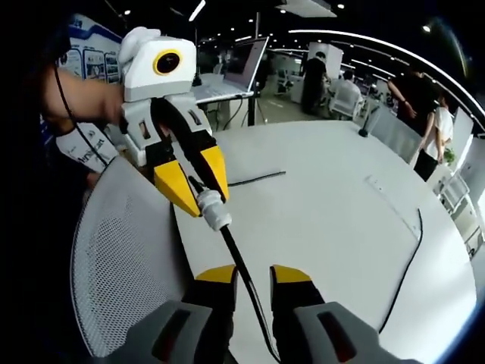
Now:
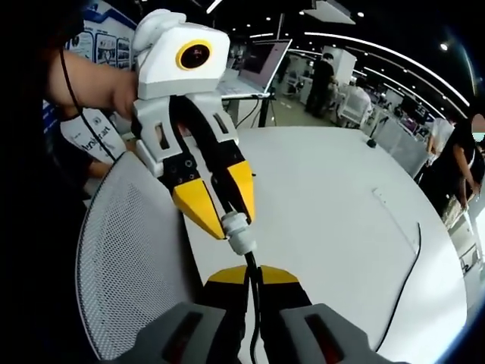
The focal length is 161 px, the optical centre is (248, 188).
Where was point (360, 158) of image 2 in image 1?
[352, 147]
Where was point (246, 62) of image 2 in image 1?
[230, 65]
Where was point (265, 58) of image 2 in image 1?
[246, 58]
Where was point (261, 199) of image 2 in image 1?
[250, 193]
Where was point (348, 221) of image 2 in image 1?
[343, 208]
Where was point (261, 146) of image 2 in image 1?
[249, 143]
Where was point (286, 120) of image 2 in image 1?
[278, 119]
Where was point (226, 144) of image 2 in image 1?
[200, 133]
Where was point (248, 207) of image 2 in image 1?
[222, 186]
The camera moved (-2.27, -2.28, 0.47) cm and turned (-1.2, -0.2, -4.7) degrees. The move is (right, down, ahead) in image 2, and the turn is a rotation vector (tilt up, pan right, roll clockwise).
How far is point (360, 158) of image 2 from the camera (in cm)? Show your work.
Match in image 1: (352, 147)
Lens distortion: too large to triangulate
Depth by eye ≈ 60.1 cm
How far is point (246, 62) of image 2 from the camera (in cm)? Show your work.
Match in image 1: (230, 65)
Lens distortion: too large to triangulate
Depth by eye ≈ 61.8 cm
